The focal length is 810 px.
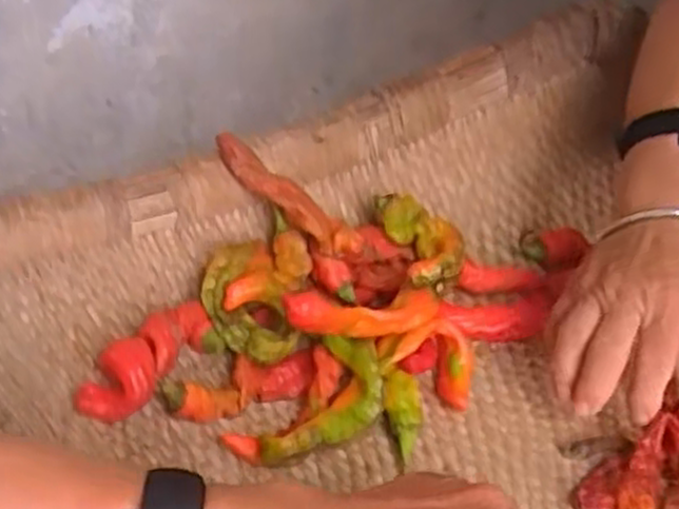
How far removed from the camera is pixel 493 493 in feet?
1.095

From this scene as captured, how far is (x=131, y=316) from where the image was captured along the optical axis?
0.496 metres

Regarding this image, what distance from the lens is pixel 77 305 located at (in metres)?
0.479

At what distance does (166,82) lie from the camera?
41.16 inches

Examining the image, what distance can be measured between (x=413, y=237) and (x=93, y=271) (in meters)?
0.219

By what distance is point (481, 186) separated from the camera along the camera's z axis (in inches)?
26.04

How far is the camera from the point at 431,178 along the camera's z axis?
639mm

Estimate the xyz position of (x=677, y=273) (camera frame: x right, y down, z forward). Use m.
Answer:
(0.186, 0.014, 0.516)

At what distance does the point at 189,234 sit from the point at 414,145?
0.621ft

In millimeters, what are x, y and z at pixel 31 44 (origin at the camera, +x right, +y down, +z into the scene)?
(-343, -234, 873)

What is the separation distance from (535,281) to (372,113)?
0.168m

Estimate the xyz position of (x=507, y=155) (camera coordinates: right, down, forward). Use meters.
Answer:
(0.120, -0.073, 0.667)

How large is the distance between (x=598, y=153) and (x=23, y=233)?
47.0 centimetres

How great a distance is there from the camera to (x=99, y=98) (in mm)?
969

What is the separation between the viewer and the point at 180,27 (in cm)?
97.2

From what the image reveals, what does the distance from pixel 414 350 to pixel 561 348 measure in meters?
0.083

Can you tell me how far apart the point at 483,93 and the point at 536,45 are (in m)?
0.055

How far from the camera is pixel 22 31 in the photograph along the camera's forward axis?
0.858 metres
